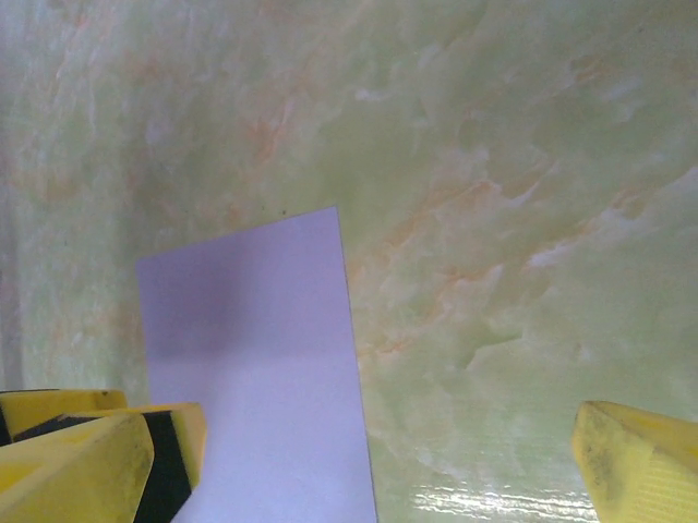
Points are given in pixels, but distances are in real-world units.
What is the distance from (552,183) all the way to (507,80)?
44 millimetres

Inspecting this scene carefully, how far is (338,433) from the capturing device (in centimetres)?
21.5

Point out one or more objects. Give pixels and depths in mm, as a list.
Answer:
- sheet (262, 371): 246 mm

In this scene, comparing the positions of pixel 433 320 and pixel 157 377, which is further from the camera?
pixel 157 377

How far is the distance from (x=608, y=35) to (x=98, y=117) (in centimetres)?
36.7

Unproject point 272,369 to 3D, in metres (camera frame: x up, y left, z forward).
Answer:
(-0.061, 0.045, 0.241)

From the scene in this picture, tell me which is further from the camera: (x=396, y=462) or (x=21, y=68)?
(x=21, y=68)

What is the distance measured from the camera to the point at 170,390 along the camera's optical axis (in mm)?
303

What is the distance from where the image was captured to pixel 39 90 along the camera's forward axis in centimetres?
42.0

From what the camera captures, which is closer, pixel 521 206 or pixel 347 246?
pixel 521 206

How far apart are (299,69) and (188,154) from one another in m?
0.104

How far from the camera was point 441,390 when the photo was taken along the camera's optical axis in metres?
0.181

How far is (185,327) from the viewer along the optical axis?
0.949 ft

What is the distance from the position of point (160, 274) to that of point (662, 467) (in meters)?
0.304

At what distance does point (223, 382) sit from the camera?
268mm

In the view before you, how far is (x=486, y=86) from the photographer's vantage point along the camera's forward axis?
165mm

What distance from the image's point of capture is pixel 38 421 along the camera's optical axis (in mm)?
221

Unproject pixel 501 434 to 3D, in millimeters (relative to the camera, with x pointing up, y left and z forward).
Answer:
(-68, -59, 167)
